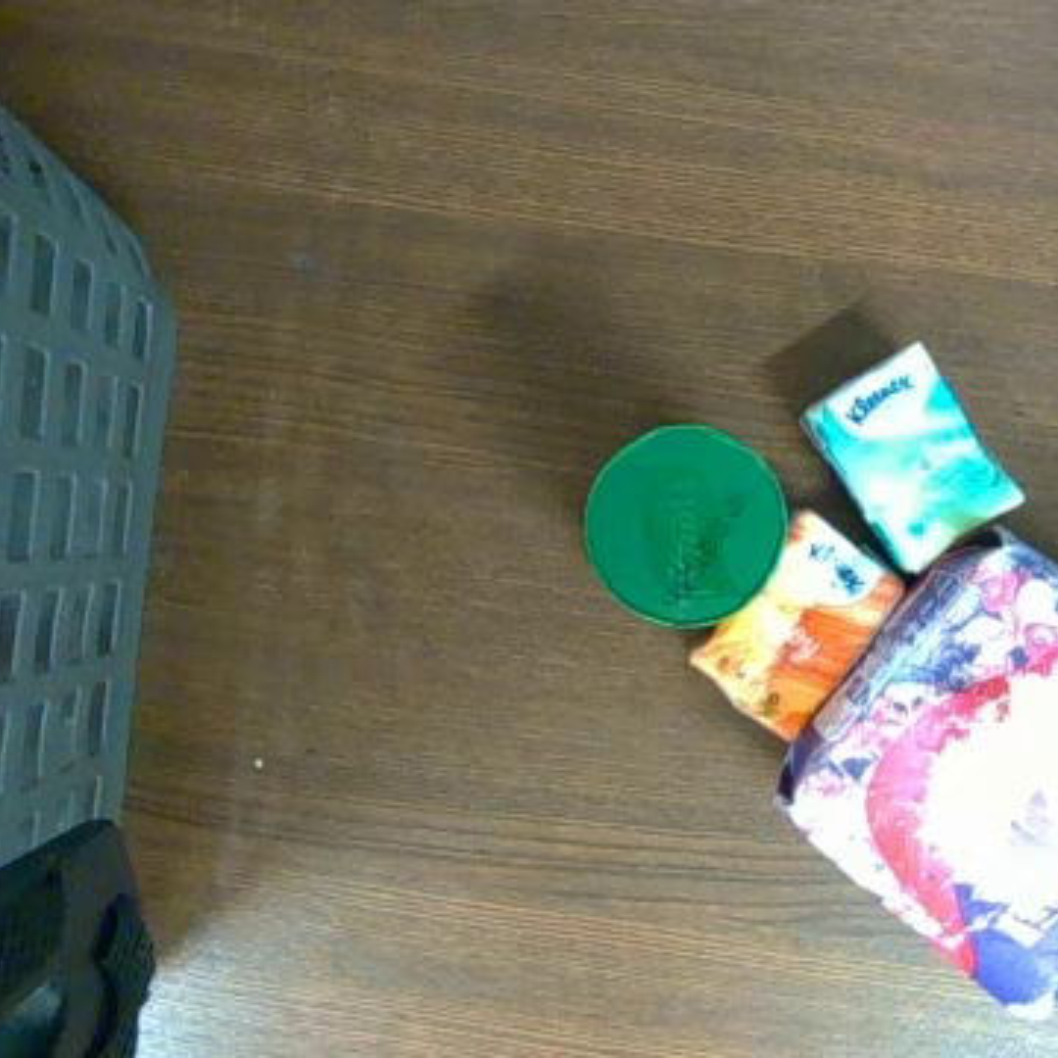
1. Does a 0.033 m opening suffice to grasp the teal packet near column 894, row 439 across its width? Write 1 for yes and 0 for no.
0
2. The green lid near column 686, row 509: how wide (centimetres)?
6 cm
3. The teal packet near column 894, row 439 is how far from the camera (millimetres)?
360 mm
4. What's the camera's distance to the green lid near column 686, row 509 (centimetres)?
31 cm
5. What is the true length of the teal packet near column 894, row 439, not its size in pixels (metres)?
0.07 m
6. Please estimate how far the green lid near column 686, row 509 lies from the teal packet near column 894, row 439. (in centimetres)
10 cm
